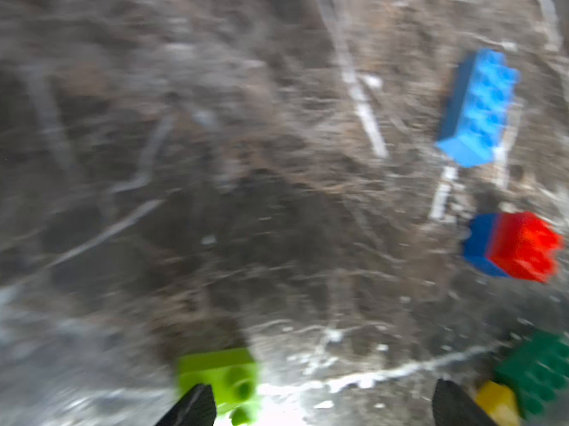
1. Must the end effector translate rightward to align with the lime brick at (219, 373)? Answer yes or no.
no
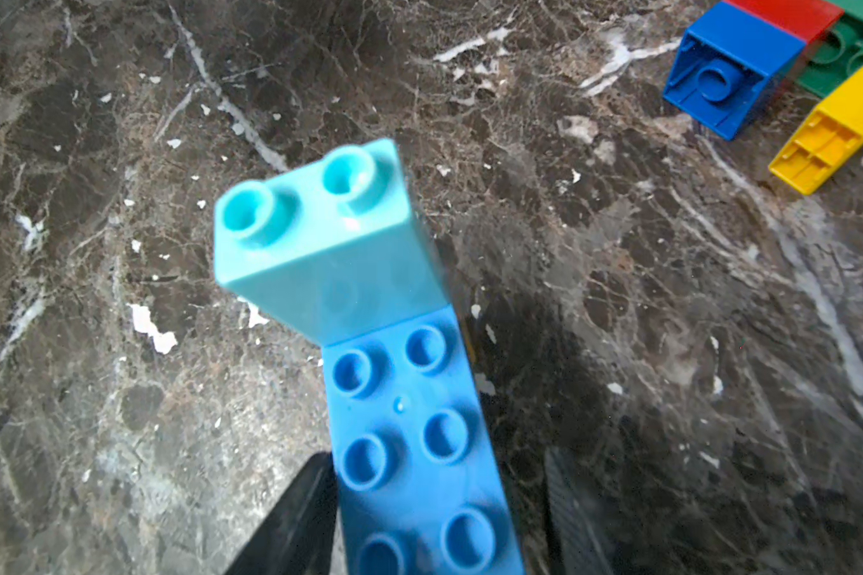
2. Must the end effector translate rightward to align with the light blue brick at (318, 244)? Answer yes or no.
no
